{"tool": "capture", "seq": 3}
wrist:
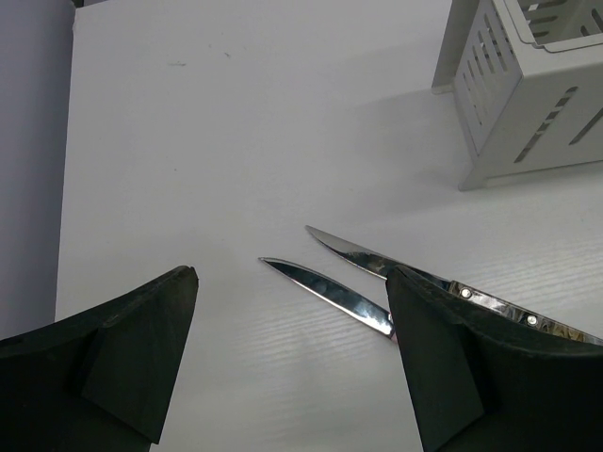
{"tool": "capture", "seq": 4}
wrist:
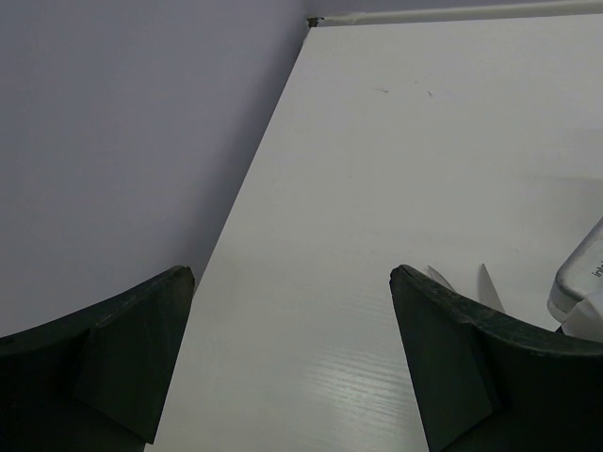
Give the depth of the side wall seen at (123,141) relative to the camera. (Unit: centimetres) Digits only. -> 29.6
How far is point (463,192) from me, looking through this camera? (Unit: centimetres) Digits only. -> 33.7
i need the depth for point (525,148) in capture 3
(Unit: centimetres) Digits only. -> 24.4
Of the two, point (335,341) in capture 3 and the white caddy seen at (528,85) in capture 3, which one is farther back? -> point (335,341) in capture 3
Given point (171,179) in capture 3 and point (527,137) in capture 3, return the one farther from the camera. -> point (171,179) in capture 3
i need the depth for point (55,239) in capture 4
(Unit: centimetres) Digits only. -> 25.5
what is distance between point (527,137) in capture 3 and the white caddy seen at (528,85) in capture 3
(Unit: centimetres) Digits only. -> 5.5
